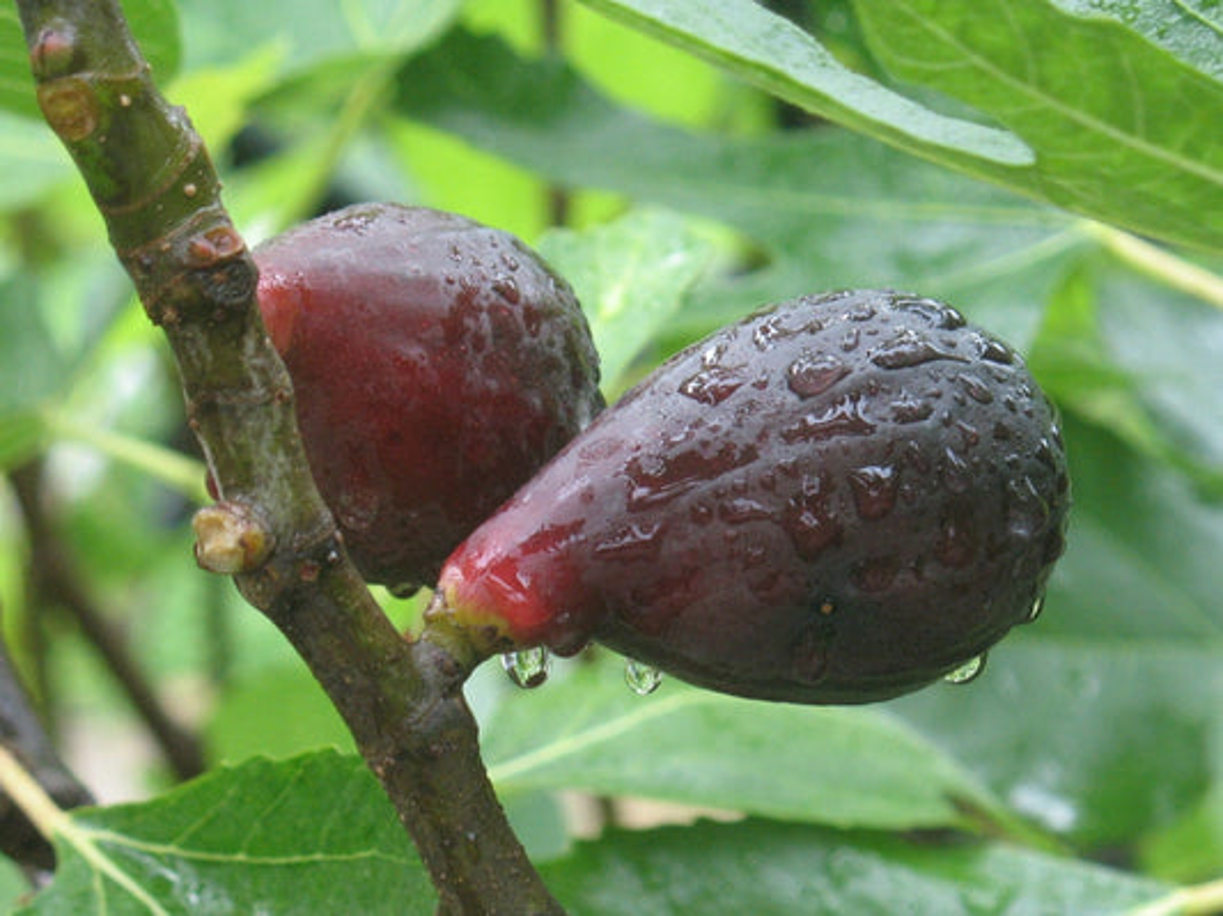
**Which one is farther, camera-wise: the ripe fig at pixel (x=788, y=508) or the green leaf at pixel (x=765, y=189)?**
The green leaf, by depth.

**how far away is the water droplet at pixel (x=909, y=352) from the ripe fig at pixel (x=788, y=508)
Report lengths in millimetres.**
It comes to 19 mm.

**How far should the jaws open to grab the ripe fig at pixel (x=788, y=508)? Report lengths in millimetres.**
About 35 mm across.

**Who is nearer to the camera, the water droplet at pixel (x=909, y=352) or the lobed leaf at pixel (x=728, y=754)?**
The water droplet is closer to the camera.

